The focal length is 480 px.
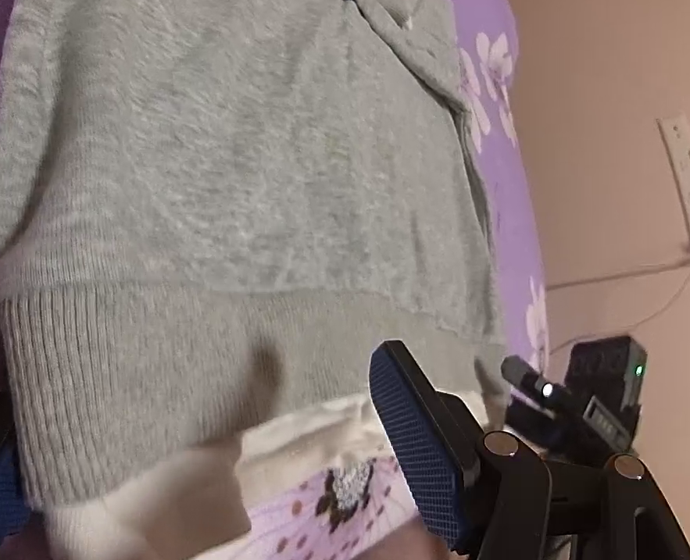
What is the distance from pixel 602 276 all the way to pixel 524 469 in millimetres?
1241

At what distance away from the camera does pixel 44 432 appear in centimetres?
7.3

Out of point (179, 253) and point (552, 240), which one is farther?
point (552, 240)

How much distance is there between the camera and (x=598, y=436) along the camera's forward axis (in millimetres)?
316

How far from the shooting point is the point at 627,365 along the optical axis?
0.35 metres

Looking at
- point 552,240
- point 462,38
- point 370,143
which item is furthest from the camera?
point 552,240

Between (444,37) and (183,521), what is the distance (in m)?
0.46

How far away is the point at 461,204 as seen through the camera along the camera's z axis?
1.332 ft

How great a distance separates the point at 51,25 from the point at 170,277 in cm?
7.7

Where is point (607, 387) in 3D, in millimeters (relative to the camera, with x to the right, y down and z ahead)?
(230, 95, 365)

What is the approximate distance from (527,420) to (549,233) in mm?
962

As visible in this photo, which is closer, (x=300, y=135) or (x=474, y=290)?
(x=300, y=135)

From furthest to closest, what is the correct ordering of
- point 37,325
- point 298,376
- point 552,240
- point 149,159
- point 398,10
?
point 552,240
point 398,10
point 298,376
point 149,159
point 37,325

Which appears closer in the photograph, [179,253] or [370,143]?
[179,253]

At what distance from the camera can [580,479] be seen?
8.3cm

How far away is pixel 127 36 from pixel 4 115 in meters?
0.05

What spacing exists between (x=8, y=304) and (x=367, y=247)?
167 mm

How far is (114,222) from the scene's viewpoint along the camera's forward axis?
0.10m

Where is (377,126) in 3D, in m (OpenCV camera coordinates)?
(0.021, -0.088, 0.270)

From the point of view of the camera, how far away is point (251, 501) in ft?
0.41

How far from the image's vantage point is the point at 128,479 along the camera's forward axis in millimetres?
88

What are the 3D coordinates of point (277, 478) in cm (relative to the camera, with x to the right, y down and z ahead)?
(-1.7, 5.9, 13.5)

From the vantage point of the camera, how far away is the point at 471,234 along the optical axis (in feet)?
1.34
